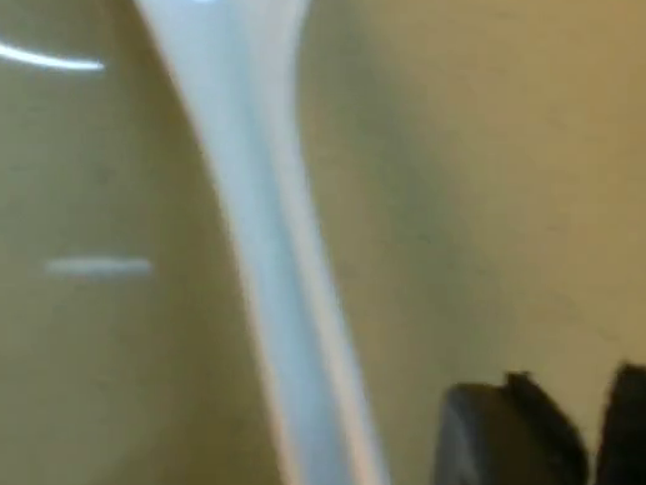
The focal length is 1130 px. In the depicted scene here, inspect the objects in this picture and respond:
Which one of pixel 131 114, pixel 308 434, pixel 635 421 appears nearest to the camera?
pixel 635 421

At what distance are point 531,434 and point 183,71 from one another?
9.2 cm

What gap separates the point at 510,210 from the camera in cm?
17.9

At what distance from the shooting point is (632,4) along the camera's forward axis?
0.181m

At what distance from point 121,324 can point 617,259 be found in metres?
0.073

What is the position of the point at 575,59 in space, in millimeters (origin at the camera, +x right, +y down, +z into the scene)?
(39, -29, 183)

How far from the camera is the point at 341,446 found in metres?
0.153

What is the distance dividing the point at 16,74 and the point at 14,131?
1.0 cm

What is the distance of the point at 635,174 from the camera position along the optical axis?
0.175m

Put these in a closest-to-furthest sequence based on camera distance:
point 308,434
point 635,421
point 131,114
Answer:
point 635,421
point 308,434
point 131,114

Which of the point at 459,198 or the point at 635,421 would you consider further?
the point at 459,198

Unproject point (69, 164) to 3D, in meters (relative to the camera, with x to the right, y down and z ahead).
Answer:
(-0.042, -0.013, 0.183)

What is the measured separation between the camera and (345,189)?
184mm

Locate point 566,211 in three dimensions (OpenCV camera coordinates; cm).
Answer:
(3.6, -0.5, 17.6)

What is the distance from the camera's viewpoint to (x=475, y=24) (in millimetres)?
190

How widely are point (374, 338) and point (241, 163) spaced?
0.033 metres

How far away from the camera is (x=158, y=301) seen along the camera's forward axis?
17.6 centimetres

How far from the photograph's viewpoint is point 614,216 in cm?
17.4

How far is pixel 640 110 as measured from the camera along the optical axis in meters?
0.178

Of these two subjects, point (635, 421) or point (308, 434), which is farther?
point (308, 434)

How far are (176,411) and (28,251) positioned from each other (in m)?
0.034

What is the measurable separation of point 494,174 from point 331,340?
0.041 meters
